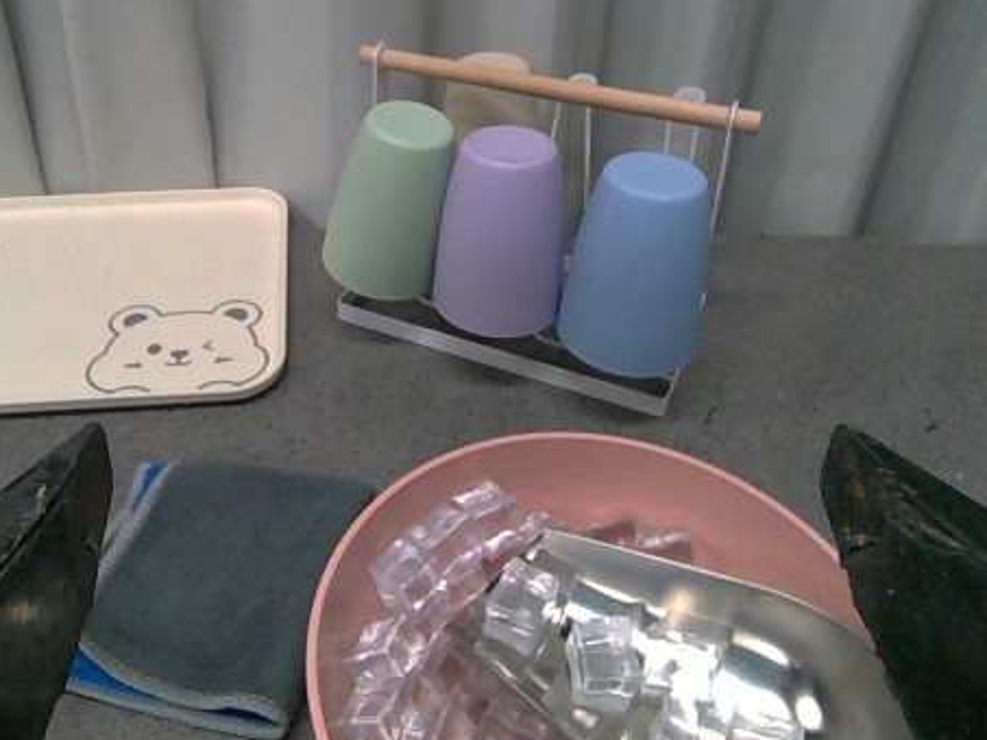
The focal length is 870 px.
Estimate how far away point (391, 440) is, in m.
0.511
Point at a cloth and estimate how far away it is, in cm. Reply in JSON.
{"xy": [214, 551], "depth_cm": 42.5}
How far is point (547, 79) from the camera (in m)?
0.534
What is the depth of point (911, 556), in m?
0.085
